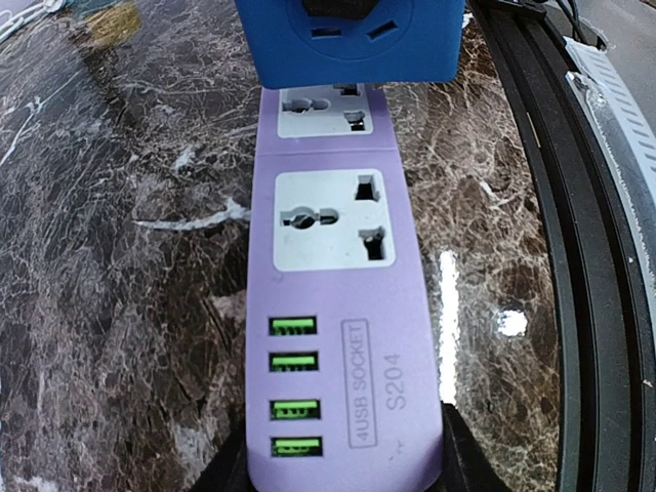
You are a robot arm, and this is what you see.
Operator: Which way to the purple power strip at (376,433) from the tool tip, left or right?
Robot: Right, judging by the image.
